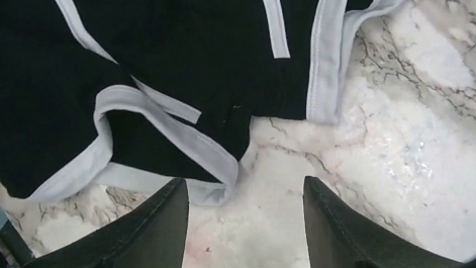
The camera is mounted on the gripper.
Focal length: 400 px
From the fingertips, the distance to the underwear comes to 6.1 in.
